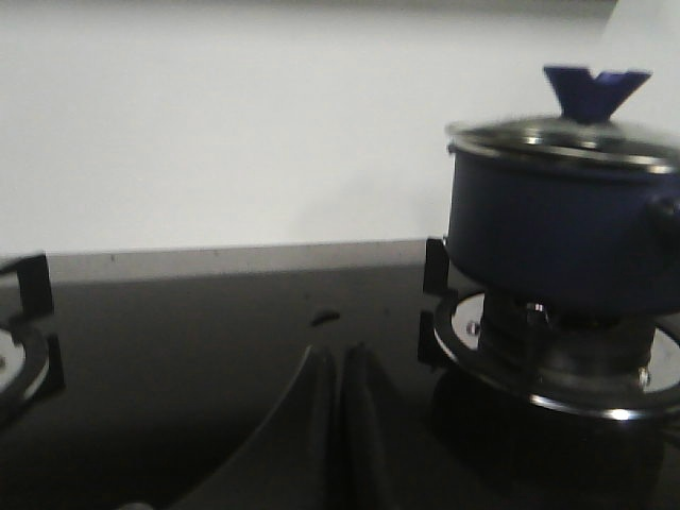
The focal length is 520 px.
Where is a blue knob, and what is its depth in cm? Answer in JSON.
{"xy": [592, 94], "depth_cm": 30.7}
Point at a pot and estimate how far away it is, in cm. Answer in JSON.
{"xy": [551, 228], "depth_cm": 28.4}
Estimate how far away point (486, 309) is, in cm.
38.0
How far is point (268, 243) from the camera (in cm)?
58.8
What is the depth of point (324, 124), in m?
0.56
